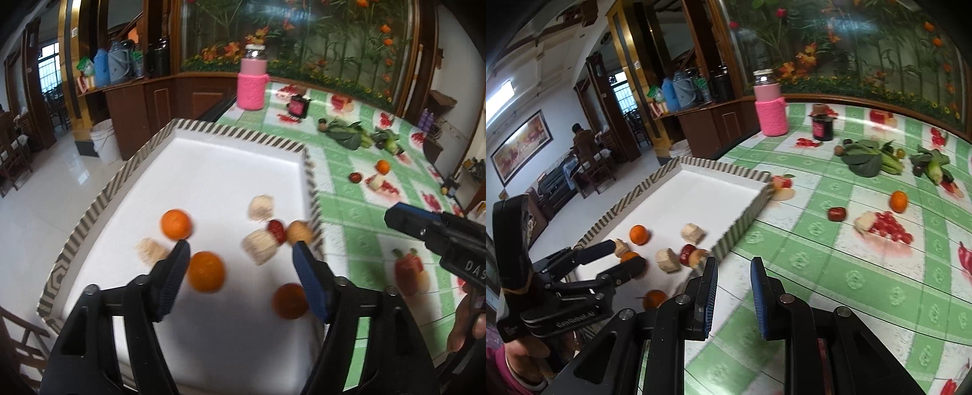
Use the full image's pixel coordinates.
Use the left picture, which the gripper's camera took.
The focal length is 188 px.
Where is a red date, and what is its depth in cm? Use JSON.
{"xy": [276, 229], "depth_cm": 18.1}
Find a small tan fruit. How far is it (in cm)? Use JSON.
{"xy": [299, 232], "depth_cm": 17.3}
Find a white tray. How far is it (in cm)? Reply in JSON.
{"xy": [212, 169], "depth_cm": 25.6}
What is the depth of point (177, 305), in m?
0.132
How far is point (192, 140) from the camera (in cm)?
29.9
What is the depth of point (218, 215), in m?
0.203
